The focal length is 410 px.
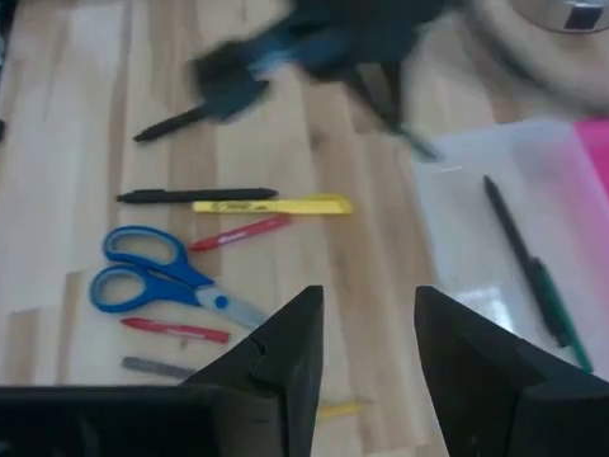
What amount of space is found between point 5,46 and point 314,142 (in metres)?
0.390

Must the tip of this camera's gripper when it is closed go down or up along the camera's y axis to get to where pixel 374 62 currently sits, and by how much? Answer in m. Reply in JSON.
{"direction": "up", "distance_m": 0.110}

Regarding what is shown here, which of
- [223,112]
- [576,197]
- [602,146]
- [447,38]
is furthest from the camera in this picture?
[447,38]

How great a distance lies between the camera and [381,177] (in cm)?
36.3

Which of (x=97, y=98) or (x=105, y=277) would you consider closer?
(x=105, y=277)

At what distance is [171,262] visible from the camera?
0.342 metres

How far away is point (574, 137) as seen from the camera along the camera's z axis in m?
0.312

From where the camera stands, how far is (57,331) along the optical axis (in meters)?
0.338

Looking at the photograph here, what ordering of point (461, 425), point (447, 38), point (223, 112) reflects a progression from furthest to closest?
point (447, 38), point (223, 112), point (461, 425)

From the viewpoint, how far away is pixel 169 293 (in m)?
0.332

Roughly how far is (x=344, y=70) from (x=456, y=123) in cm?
20.4

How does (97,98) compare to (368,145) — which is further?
(97,98)

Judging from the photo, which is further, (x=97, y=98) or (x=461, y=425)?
(x=97, y=98)

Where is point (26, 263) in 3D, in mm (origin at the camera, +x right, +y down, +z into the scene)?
(-238, 30, 368)

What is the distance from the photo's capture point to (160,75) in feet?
1.466

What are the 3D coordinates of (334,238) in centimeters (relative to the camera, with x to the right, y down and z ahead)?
(2.6, 0.8, 34.4)

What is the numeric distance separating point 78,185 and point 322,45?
296 mm

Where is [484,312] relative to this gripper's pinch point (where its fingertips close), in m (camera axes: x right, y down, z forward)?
(0.118, 0.044, 0.194)

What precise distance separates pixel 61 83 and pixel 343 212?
34.4 centimetres

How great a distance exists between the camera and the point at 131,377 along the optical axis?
31.5 centimetres

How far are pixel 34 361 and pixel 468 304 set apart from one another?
1.105ft

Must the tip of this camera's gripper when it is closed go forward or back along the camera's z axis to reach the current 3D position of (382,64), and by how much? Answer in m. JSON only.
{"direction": "forward", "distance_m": 0.120}

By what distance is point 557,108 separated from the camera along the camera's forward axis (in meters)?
0.372

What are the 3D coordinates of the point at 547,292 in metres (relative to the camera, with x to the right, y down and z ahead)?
(0.183, 0.048, 0.297)

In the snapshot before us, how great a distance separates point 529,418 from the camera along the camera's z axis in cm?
5.4

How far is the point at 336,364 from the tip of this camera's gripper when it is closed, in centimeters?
21.0

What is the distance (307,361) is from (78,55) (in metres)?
0.519
